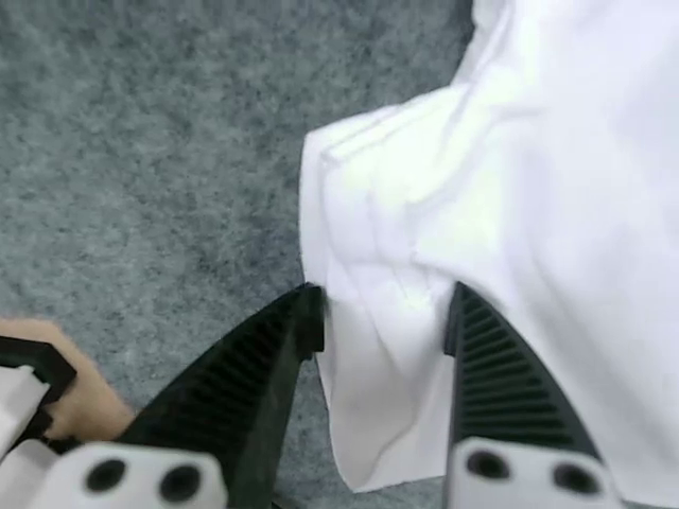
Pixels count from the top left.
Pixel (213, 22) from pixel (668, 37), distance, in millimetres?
About 82 mm

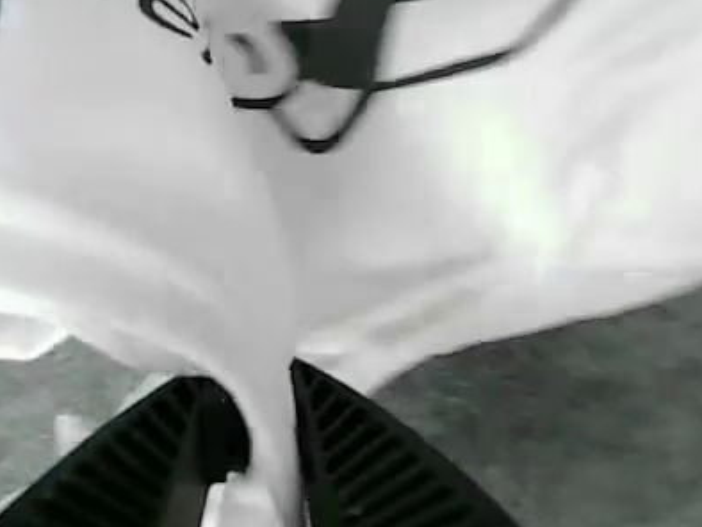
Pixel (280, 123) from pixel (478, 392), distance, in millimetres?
About 97 mm

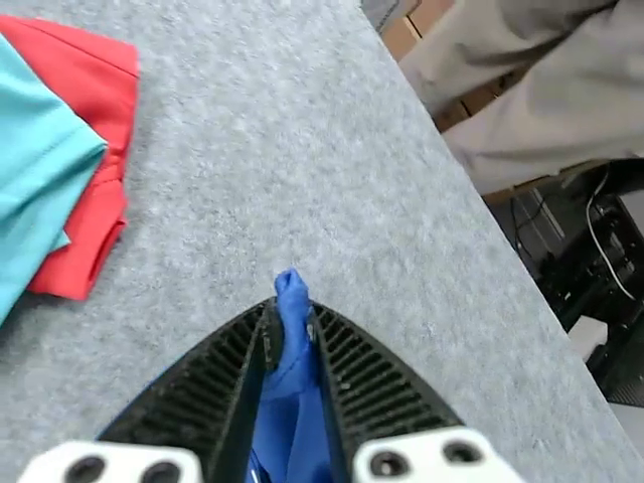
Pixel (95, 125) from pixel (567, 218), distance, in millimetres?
About 1507 mm

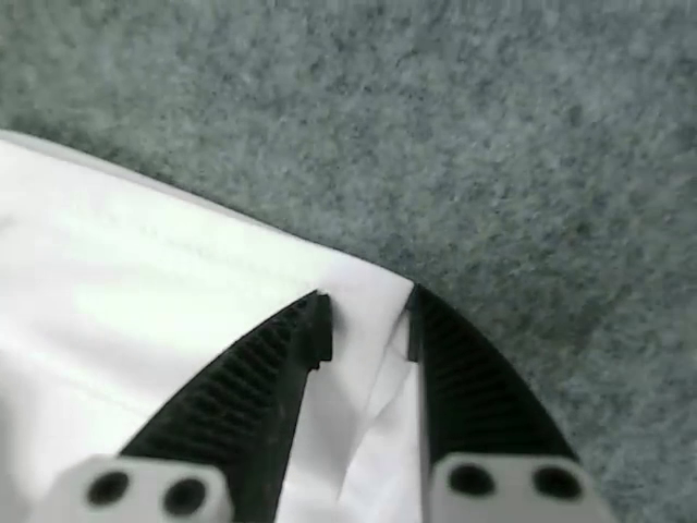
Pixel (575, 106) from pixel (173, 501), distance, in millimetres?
About 106 mm

